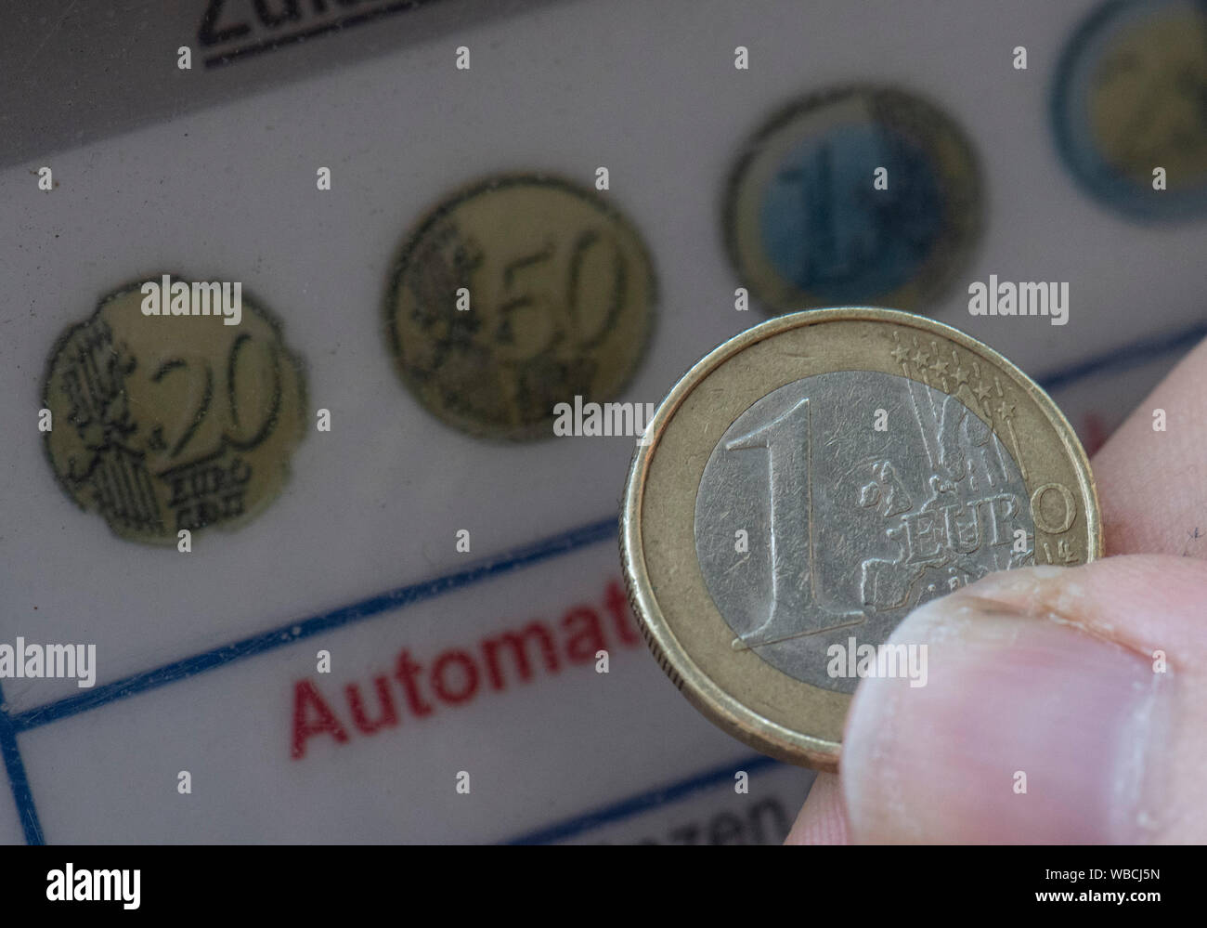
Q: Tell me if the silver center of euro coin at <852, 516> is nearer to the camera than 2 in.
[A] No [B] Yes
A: [A] No
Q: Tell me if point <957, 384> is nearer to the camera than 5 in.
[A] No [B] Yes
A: [B] Yes
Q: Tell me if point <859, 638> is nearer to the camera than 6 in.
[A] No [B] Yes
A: [B] Yes
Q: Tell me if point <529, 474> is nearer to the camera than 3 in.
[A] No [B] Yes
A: [A] No
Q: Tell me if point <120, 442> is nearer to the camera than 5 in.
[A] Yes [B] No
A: [A] Yes
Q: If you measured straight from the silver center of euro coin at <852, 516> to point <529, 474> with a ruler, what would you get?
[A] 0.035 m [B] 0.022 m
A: [B] 0.022 m
